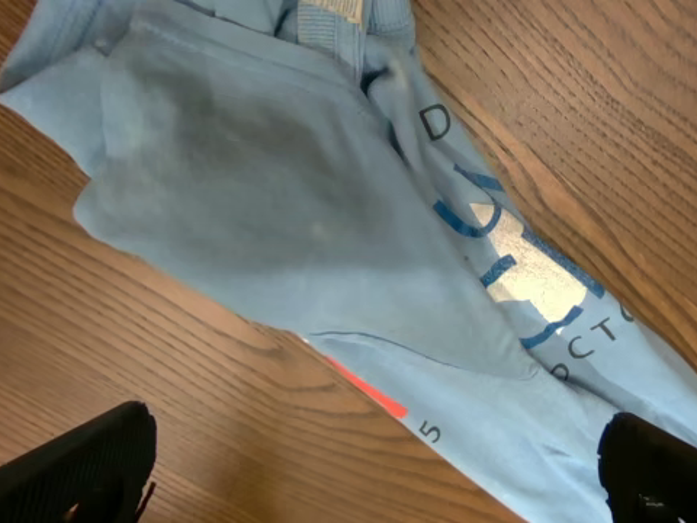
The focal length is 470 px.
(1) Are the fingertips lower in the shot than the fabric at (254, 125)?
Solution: yes
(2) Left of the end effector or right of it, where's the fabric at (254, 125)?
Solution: left
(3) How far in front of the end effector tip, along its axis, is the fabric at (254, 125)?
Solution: 141mm
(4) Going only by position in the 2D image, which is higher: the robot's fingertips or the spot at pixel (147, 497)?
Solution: the robot's fingertips
